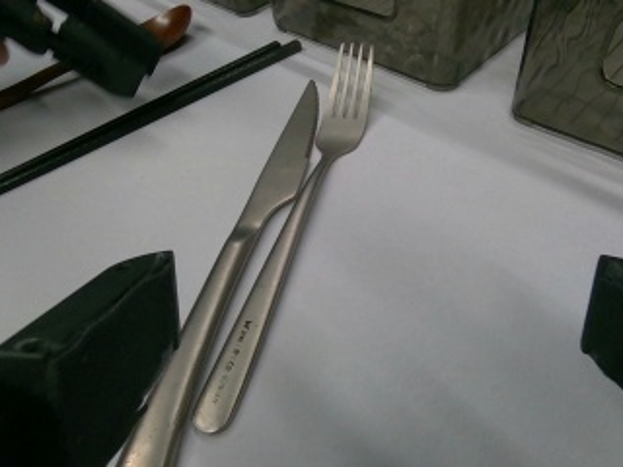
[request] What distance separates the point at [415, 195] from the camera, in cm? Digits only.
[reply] 18
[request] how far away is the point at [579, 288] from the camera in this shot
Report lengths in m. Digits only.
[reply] 0.14
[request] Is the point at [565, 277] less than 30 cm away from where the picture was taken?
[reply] Yep
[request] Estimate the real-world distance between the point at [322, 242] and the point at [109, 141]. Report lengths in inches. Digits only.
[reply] 6
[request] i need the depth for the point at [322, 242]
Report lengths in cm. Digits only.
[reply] 17
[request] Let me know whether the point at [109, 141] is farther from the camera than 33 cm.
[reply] Nope
